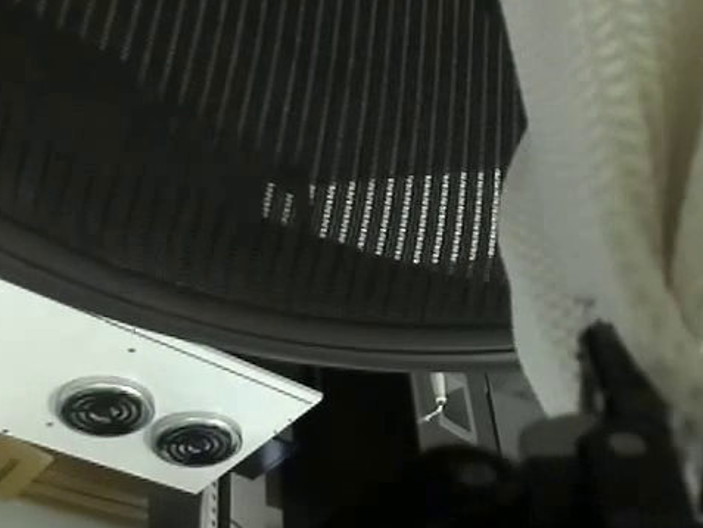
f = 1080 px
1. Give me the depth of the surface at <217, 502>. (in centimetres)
161.6 centimetres
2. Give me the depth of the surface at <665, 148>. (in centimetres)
15.5 centimetres
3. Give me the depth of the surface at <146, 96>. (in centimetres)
50.9 centimetres
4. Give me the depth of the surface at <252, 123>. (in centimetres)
53.5 centimetres
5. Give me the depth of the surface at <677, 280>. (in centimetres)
15.2 centimetres
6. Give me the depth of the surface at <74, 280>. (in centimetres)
47.7 centimetres
